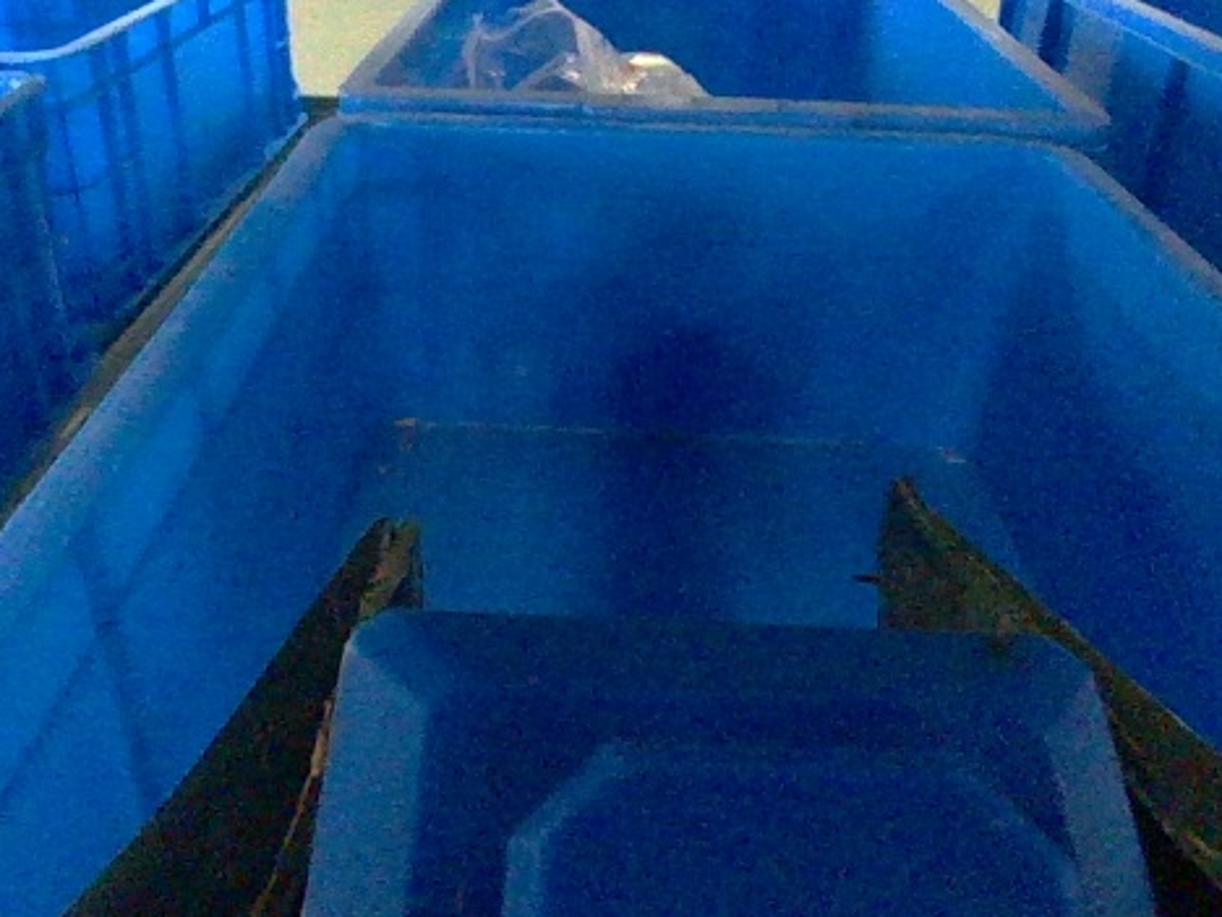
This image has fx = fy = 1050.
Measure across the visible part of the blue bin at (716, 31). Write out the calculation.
True size ≈ 34.4 cm
Opposite edges: (406, 16), (1019, 47)
Apparent size = √((1019 − 406)² + (47 − 16)²) = 614 px
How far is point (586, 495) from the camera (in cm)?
47.5
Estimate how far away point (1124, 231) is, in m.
0.366
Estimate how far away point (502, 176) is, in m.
0.458
